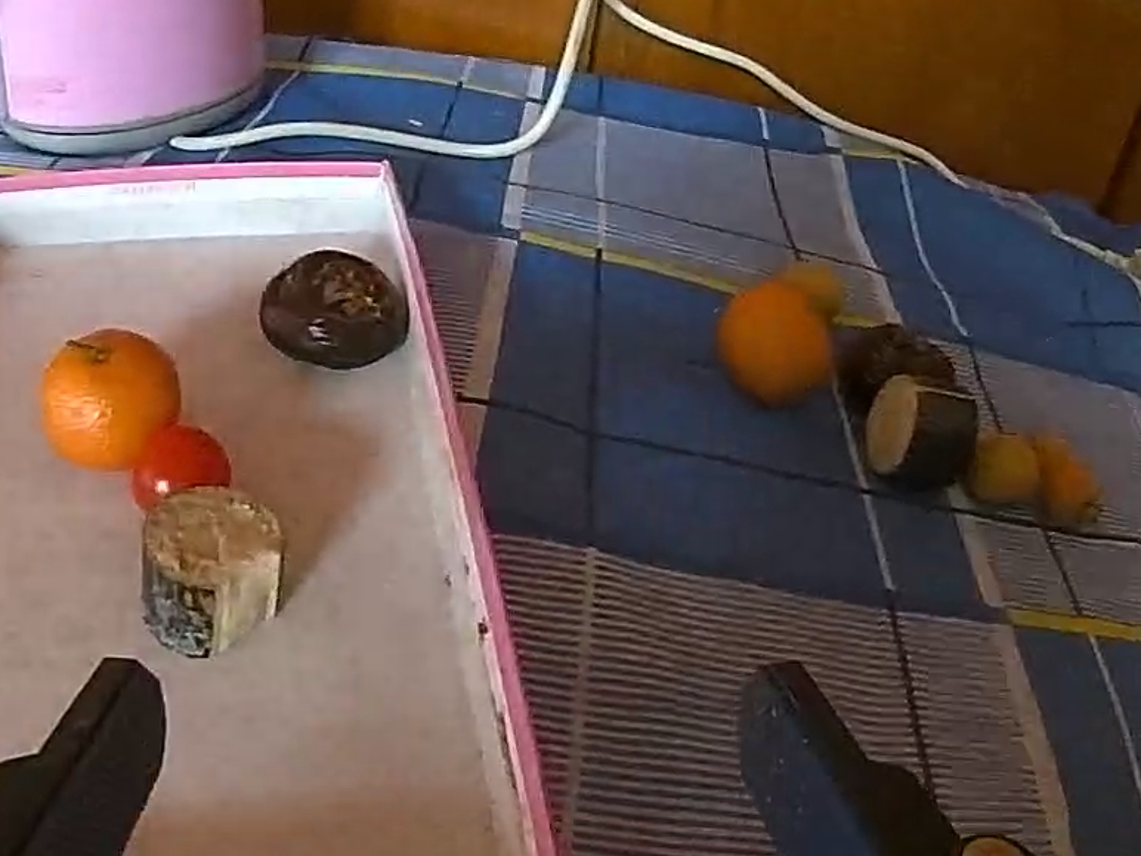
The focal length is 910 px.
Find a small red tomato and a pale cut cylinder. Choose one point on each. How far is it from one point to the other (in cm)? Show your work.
Small red tomato: pixel (179, 463), depth ~ 22.0 cm
Pale cut cylinder: pixel (210, 595), depth ~ 19.0 cm
Offset across the image ~ 3.1 cm
Depth offset = 22.0 - 19.0 = 3.0 cm
Straight-line distance = sqrt(offset across the image**2 + depth offset**2) = sqrt(3.1**2 + 3.0**2) = 4.3 cm
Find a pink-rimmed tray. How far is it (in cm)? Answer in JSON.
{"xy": [463, 522], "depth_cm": 20.7}
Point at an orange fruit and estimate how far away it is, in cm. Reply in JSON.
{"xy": [111, 399], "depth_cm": 22.4}
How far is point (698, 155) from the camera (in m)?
0.46
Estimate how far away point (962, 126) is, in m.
0.51
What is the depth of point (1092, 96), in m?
0.48
